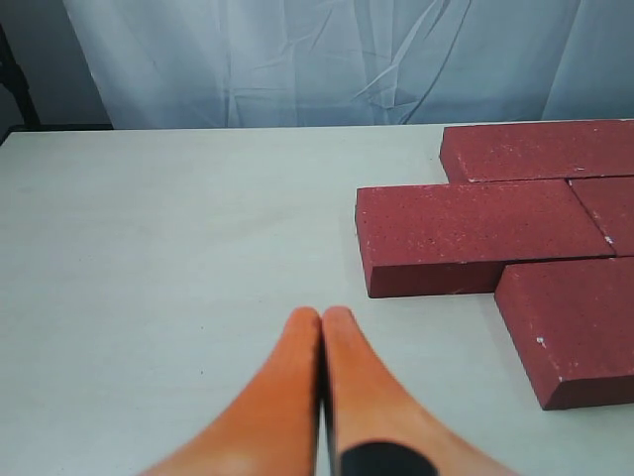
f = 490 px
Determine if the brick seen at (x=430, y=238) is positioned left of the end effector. no
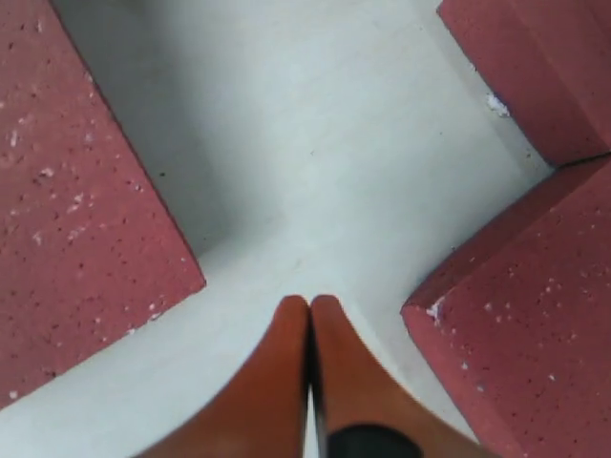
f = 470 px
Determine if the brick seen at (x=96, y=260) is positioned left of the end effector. yes
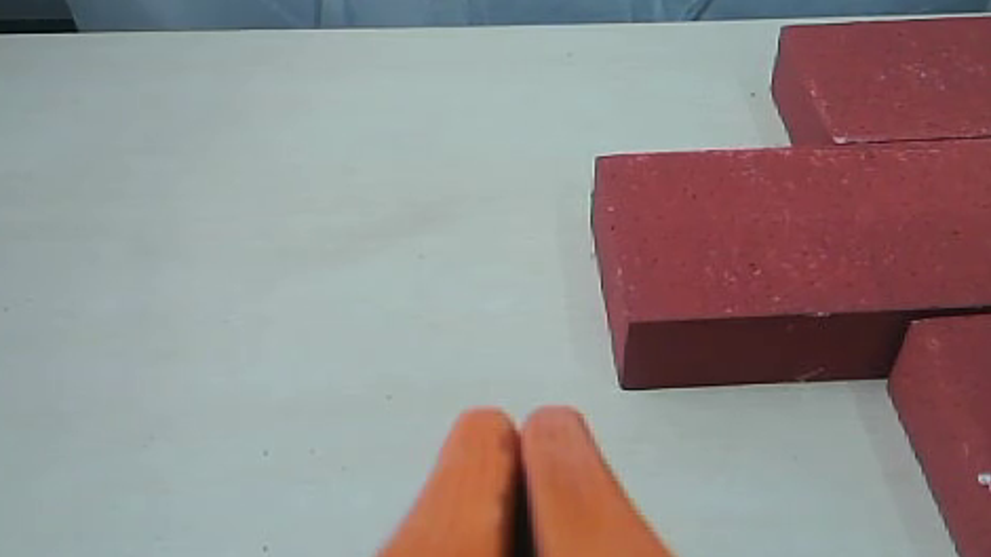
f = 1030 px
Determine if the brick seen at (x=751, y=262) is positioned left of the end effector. no
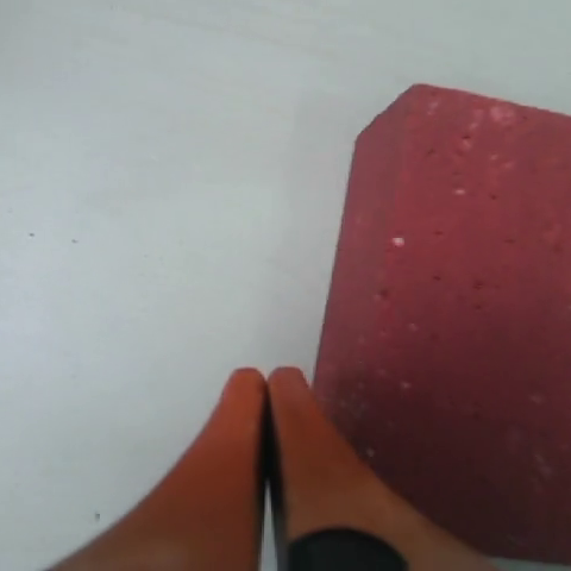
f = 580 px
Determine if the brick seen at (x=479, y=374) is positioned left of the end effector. no
